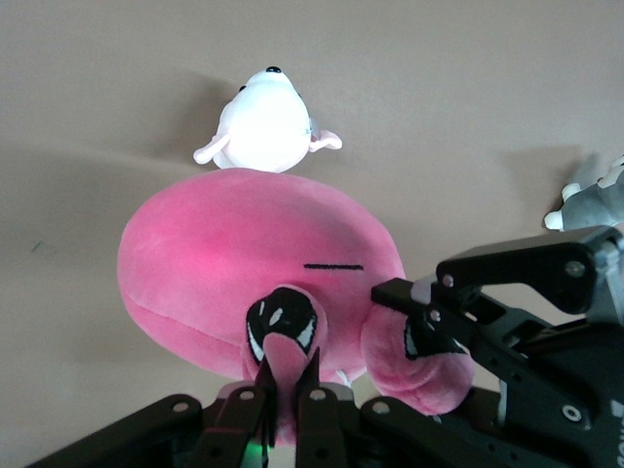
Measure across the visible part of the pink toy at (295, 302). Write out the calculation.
True span ≈ 17.8 cm
Endpoints: (157, 194), (435, 412)
Apparent span = √((435 − 157)² + (412 − 194)²) = 353 px
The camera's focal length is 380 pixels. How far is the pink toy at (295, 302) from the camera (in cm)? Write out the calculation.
Distance from the camera = focal length × true span / apparent span = 380 × 17.8 / 353 = 19.2 cm
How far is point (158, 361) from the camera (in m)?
0.593
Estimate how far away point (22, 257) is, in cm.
48.1
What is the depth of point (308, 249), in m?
0.186
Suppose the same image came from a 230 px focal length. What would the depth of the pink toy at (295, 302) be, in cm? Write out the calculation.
Distance from the camera = focal length × true span / apparent span = 230 × 17.8 / 353 = 11.6 cm
